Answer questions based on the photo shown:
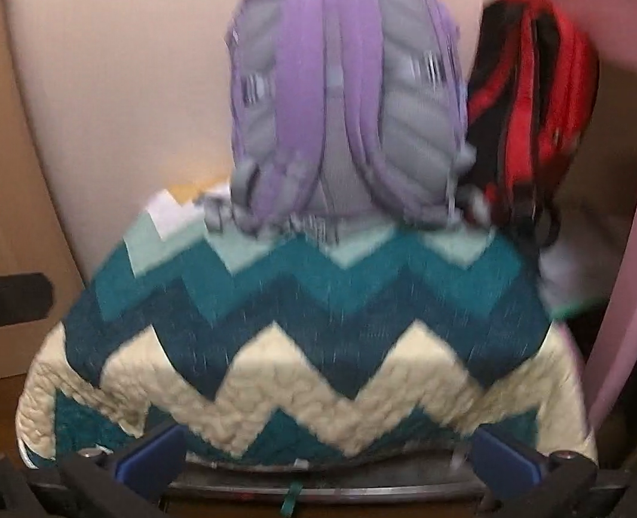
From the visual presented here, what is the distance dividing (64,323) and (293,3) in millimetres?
533

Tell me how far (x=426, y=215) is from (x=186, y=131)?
0.499 m

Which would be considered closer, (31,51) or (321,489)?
(321,489)

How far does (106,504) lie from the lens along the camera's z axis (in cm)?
6.3

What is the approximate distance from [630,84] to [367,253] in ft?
2.065

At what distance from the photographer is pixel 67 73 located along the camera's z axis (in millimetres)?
733

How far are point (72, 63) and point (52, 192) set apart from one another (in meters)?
0.300

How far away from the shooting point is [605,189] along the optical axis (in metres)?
0.771

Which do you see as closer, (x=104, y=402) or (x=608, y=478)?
(x=608, y=478)

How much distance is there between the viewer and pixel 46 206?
0.807 m

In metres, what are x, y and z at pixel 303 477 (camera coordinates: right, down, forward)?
(-0.022, 0.305, 0.571)

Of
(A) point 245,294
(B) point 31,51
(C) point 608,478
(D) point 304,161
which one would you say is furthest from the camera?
(B) point 31,51

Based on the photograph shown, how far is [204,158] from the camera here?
835 millimetres

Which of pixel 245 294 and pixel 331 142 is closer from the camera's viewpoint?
pixel 245 294

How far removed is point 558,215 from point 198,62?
644mm

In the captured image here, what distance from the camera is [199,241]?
2.079ft

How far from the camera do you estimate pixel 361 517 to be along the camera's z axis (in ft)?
1.997

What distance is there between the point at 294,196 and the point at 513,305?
1.039 feet

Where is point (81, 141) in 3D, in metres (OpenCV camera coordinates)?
(-0.489, -0.259, 0.813)

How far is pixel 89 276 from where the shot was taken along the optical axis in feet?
3.270

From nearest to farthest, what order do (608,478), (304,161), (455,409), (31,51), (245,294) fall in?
1. (608,478)
2. (455,409)
3. (245,294)
4. (304,161)
5. (31,51)

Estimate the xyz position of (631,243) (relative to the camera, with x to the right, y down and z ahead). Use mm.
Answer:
(312, -27, 367)

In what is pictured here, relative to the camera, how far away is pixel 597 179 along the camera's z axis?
0.764 meters
